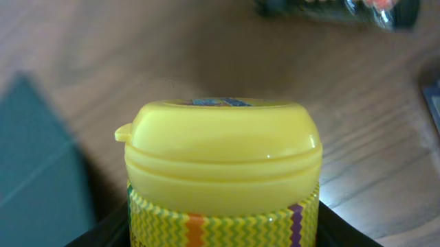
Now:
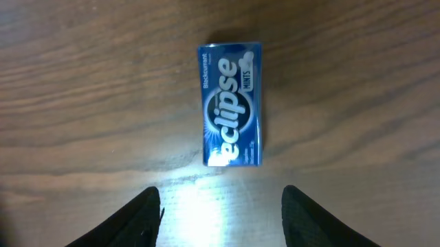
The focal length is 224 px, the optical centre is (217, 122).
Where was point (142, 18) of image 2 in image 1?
[326, 80]
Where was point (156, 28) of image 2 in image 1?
[346, 84]
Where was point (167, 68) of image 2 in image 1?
[374, 121]
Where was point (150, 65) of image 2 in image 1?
[352, 124]
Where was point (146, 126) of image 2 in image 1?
[366, 190]
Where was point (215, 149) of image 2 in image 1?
out of view
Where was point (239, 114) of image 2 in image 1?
out of view
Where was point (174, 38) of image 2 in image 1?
[373, 86]
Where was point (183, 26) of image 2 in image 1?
[380, 70]
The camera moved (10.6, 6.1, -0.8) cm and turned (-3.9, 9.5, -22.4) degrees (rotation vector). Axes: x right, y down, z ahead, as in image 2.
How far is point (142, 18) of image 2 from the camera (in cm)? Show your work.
In image 1: (326, 80)
Lens distortion: small
Corrected for the turn = (326, 80) rotated by (3.9, -9.5, 22.4) degrees = (295, 103)
Disparity in x = 295 − 142 = 153 px
Pixels from centre = 295 − 217 = 78 px
Depth = (focal length × move right − pixels from centre × move ahead) ÷ disparity = (224 × 10.6 − 78 × (-0.8)) ÷ 153 = (2374.4 − (-62.4)) ÷ 153 = 2436.8 ÷ 153 = 15.9 cm
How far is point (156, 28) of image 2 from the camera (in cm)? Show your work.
In image 1: (346, 84)
Lens distortion: small
Corrected for the turn = (346, 84) rotated by (3.9, -9.5, 22.4) degrees = (309, 114)
Disparity in x = 309 − 156 = 153 px
Pixels from centre = 309 − 217 = 92 px
Depth = (focal length × move right − pixels from centre × move ahead) ÷ disparity = (224 × 10.6 − 92 × (-0.8)) ÷ 153 = (2374.4 − (-73.6)) ÷ 153 = 2448 ÷ 153 = 16.0 cm
